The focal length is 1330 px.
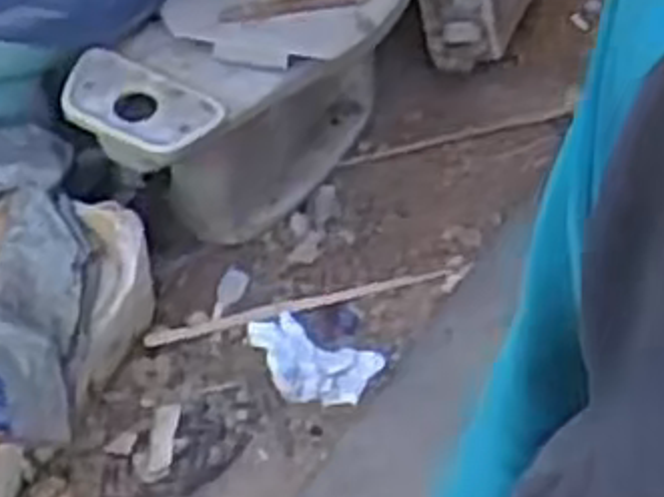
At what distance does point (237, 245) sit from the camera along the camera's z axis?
198.4cm

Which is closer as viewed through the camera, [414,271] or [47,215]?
[47,215]

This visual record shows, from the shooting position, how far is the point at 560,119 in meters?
2.099

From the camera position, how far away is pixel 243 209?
202.4 cm

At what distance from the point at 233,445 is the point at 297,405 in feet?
0.327

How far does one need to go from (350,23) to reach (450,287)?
0.433 m

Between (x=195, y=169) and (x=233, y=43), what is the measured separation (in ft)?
1.256

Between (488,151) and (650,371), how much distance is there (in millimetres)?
1826

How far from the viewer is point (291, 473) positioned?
172.5 cm

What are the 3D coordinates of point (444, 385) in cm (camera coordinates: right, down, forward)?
(14.5, 17.5, 173.2)

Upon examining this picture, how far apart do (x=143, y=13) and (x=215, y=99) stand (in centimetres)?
14.6

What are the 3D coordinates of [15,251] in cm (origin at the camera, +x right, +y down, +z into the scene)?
(-40.5, 0.3, 171.5)

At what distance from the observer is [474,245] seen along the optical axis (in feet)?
6.490

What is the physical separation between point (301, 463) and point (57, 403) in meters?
0.332

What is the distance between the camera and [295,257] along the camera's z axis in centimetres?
195.3

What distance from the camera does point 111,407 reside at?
181.2cm

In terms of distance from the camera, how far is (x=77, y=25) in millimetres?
1624

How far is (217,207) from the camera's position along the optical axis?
2013 millimetres

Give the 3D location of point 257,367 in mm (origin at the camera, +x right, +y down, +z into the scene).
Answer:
(-100, 159, 1820)
